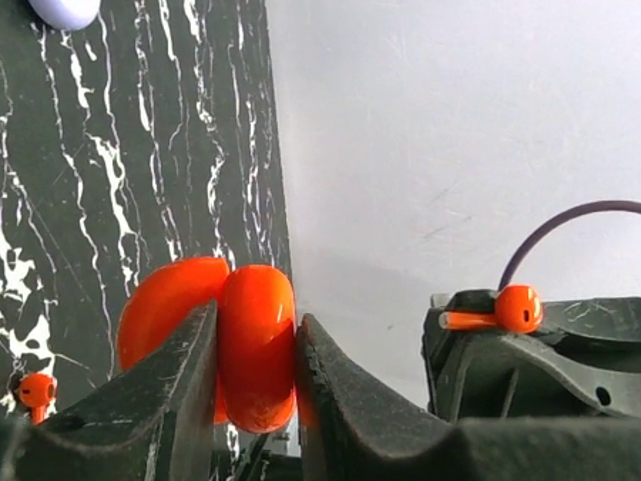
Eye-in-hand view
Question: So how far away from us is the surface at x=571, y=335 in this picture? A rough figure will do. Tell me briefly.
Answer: Measured from the camera, the surface at x=571, y=335 is 10 in away.

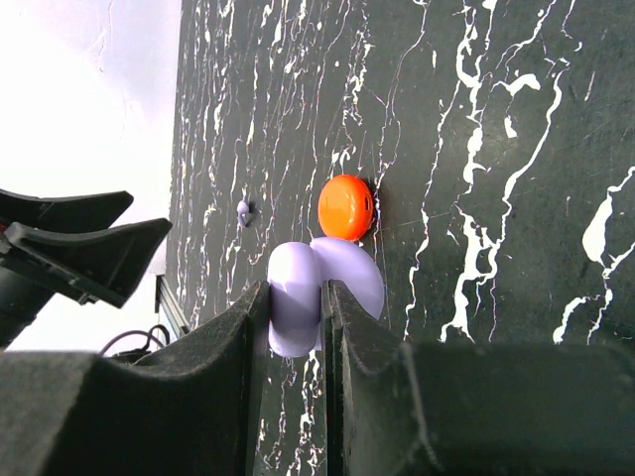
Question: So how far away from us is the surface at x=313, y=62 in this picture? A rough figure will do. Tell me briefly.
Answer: Measured from the camera, the surface at x=313, y=62 is 13 in away.

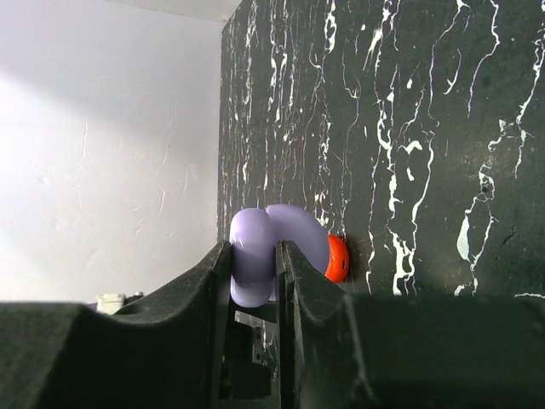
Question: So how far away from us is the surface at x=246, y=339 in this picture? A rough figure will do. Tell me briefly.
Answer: Measured from the camera, the surface at x=246, y=339 is 13 in away.

